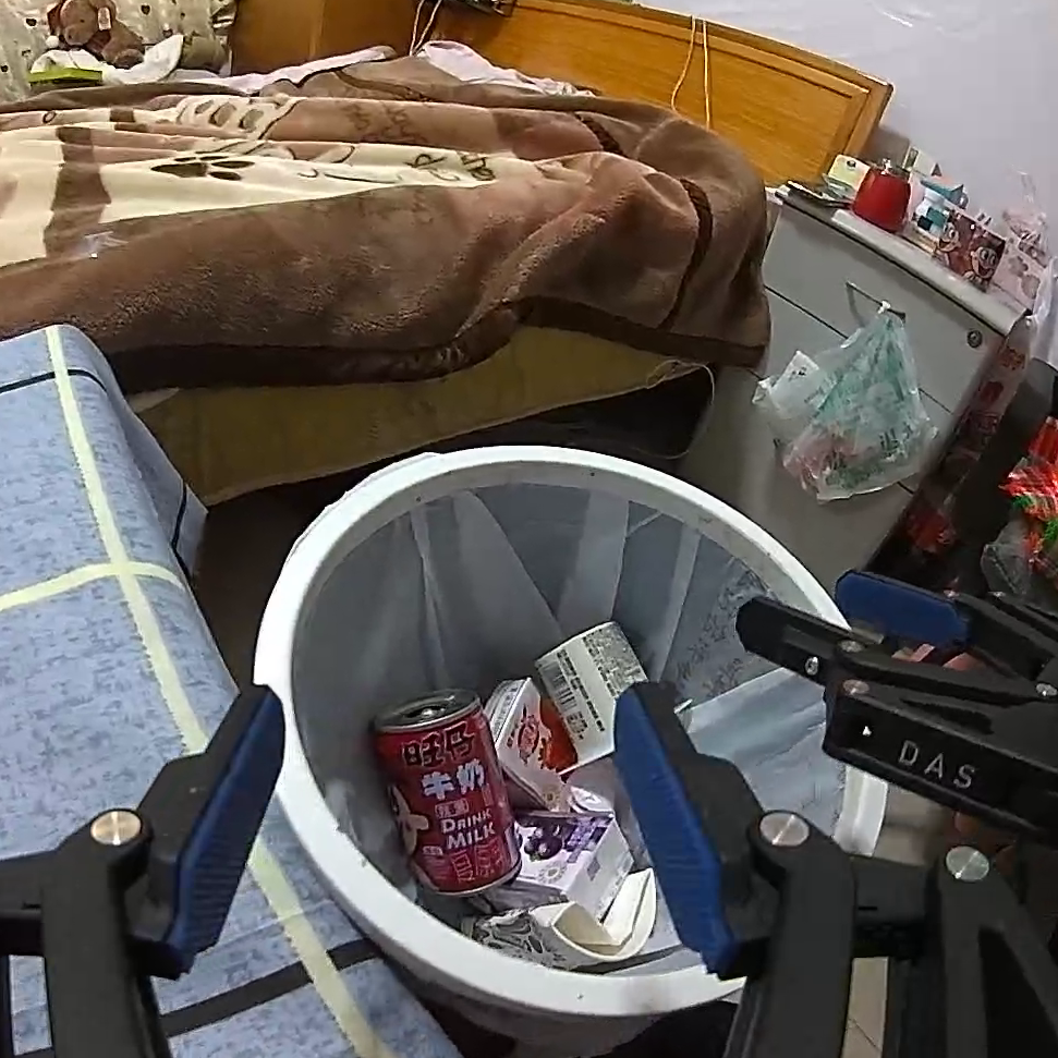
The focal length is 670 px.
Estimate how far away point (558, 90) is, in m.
1.276
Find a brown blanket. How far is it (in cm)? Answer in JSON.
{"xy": [260, 209], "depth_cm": 59.2}
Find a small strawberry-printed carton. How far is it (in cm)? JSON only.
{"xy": [530, 738], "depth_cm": 32.0}
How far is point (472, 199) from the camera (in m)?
0.704
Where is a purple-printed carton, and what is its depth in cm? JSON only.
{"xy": [571, 847], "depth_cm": 27.3}
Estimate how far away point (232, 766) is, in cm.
9.0
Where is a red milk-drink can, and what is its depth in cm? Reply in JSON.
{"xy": [451, 803], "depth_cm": 26.0}
